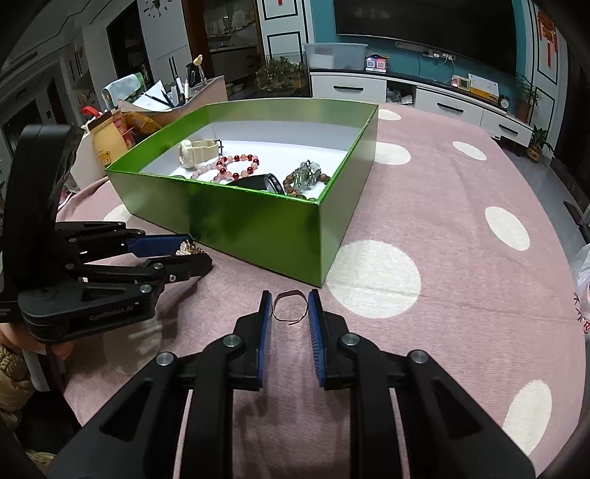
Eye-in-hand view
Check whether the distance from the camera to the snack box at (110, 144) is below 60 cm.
Yes
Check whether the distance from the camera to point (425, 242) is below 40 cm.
Yes
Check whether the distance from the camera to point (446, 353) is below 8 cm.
No
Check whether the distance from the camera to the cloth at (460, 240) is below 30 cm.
Yes
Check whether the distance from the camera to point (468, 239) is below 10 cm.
No
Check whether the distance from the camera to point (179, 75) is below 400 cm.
Yes
